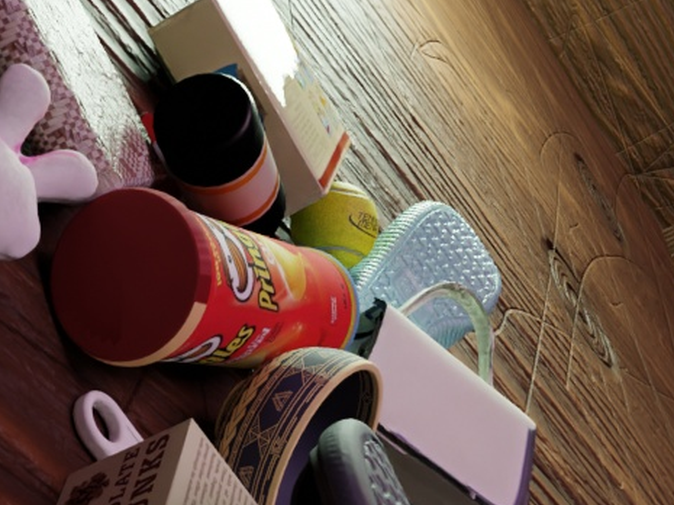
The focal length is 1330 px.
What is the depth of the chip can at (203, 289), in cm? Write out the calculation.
Edges: (48, 283), (353, 283)
Real size across the view: about 16.7 cm
Size in the image = 353 - 48 = 305 px
Distance from the camera = focal length * real size / size in the image = 1330 * 16.7 / 305 = 72.8 cm
